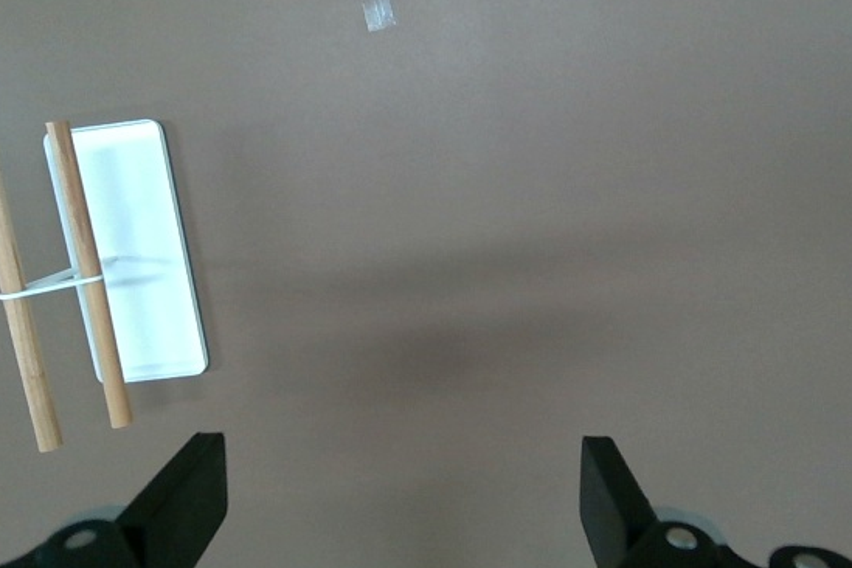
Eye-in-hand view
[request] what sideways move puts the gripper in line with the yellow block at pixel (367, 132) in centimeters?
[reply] I can't tell, because I don't see any yellow block.
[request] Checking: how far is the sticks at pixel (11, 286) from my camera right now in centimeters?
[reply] Roughly 42.2 centimetres.
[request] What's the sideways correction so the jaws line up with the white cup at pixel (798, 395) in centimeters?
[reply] I don't see any white cup in this image.
